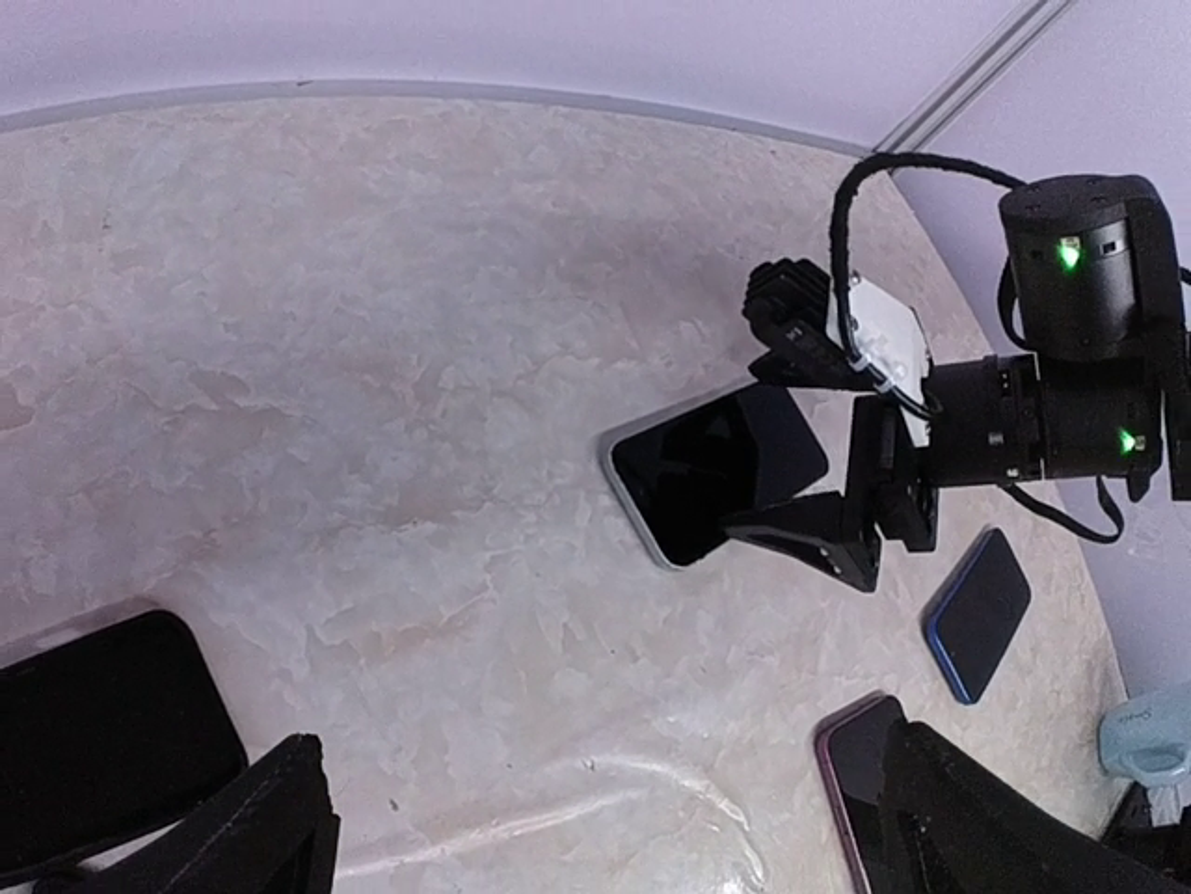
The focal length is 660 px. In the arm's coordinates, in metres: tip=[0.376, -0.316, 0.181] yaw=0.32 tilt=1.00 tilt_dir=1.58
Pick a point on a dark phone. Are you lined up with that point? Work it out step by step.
Dark phone: at (118, 734)
Where the gripper would land if it went straight down: (417, 762)
Error right in the picture ≈ -0.120 m
Error up in the picture ≈ -0.006 m, after correcting for the viewing angle (in raw pixels, the point is above the landing spot)
Picture right, in the arm's axes = (cos(yaw), sin(yaw)) = (cos(0.32), sin(0.32)) = (0.949, 0.315)
Picture up, in the arm's axes = (-sin(yaw), cos(yaw)) = (-0.315, 0.949)
Move = error right * picture right + error up * picture up = -0.120 * (0.949, 0.315) + (-0.006) * (-0.315, 0.949) = (-0.112, -0.043) m
Target = tip + move = (0.376, -0.316) + (-0.112, -0.043) = (0.264, -0.359) m
Distance to move = sqrt((-0.112)^2 + (-0.043)^2) = 0.120 m
Lined up (within 0.02 m)? 0.120 >= 0.02, so no
